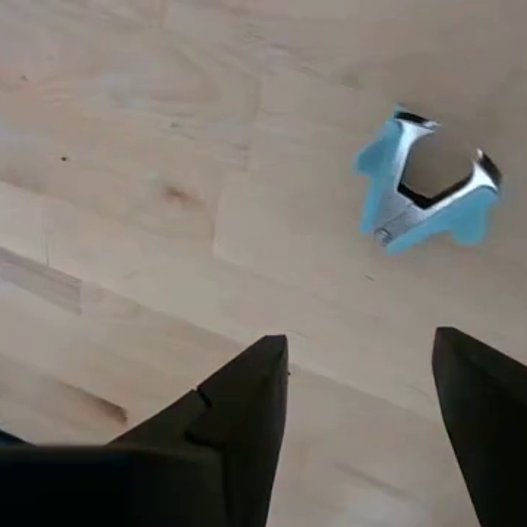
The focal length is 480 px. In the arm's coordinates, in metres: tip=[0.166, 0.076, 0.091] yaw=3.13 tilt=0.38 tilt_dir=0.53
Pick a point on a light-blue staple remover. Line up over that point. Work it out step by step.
Light-blue staple remover: at (394, 188)
Spot straight below the gripper: (411, 215)
Error right in the image: about -0.006 m
Error up in the image: about 0.010 m
Image right, in the arm's axes = (cos(yaw), sin(yaw)) = (cos(3.13), sin(3.13)) = (-1.000, 0.012)
Image up, in the arm's axes = (-sin(yaw), cos(yaw)) = (-0.012, -1.000)
Move = error right * image right + error up * image up = -0.006 * (-1.000, 0.012) + 0.010 * (-0.012, -1.000) = (0.006, -0.010) m
Target = tip + move = (0.166, 0.076) + (0.006, -0.010) = (0.172, 0.066) m
Distance to move = sqrt(0.006^2 + (-0.010)^2) = 0.012 m
Lined up already (within 0.02 m)? 0.012 < 0.02, so yes
